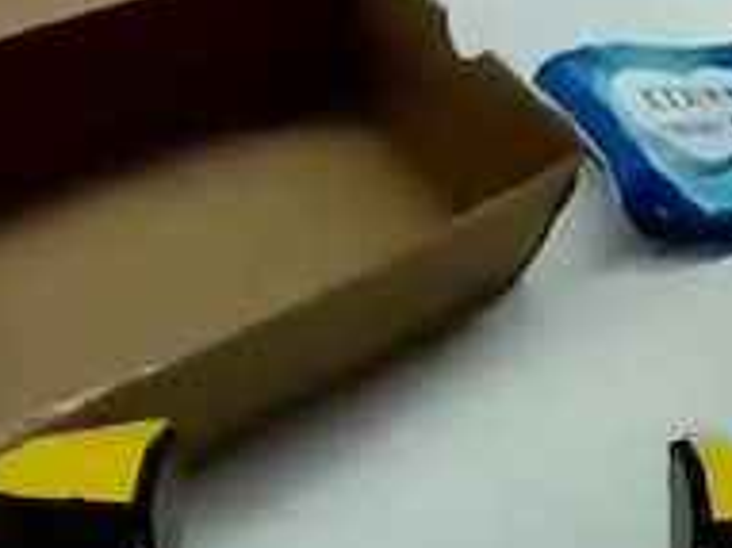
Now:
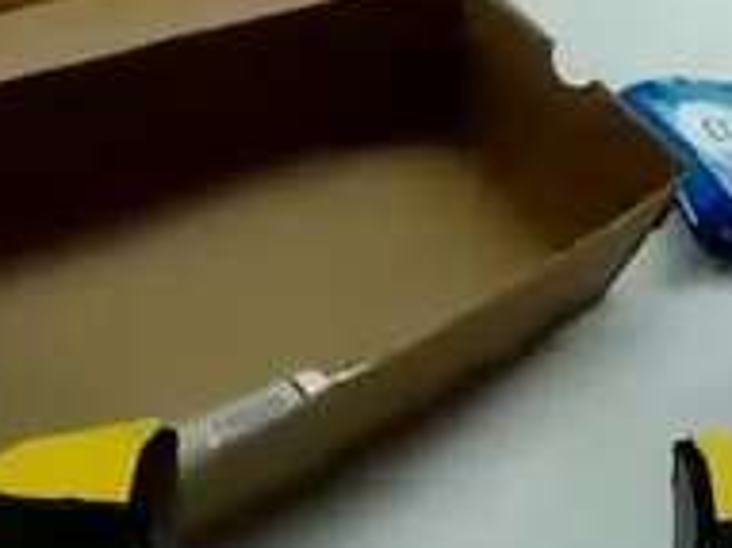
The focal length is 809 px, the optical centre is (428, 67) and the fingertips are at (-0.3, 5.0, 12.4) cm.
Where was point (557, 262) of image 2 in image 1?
[428, 243]
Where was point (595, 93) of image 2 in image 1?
[485, 65]
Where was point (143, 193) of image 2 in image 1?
[45, 177]
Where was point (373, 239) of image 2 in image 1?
[272, 215]
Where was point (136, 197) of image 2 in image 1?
[37, 181]
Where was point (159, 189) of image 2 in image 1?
[60, 173]
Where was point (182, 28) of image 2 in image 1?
[55, 15]
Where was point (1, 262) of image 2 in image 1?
out of view
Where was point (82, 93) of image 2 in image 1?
out of view
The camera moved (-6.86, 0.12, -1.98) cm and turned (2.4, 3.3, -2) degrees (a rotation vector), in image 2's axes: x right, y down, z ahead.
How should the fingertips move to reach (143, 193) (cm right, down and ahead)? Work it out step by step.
Same point in image 1: (45, 177)
Lens distortion: too large to triangulate
Depth: about 34.6 cm
Right of the camera: about -12.9 cm
Down from the camera: about 5.7 cm
From the fingertips = (right, down, depth) - fingertips = (-12.9, 5.7, 34.6) - (-0.3, 5.0, 12.4) = (-12.6, 0.7, 22.2) cm
Between the fingers? no
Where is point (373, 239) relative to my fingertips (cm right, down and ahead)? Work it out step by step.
Same point in image 1: (272, 215)
Lens distortion: small
With the camera's turn undone = (272, 215) rotated by (-2.4, -3.3, 2) degrees = (216, 246)
Shift in x = 216 - 373 = -157 px
Pixels from centre = 216 - 428 = -212 px
Depth = (focal length * move right - pixels from centre * move ahead) / shift = (809 * (-6.86) - (-212) * (-1.98)) / (-157) = (-5549.74 - 419.76) / (-157) = -5969.5 / (-157) = 38.0 cm
Right of the camera = (x - centre x) * depth / focal length = (373 - 428) * 38.0 / 809 = -2.6 cm
Down from the camera = (y - centre y) * depth / focal length = (239 - 67) * 38.0 / 809 = 8.1 cm
From the fingertips = (right, down, depth) - fingertips = (-2.6, 8.1, 38.0) - (-0.3, 5.0, 12.4) = (-2.3, 3.1, 25.6) cm
Between the fingers? no
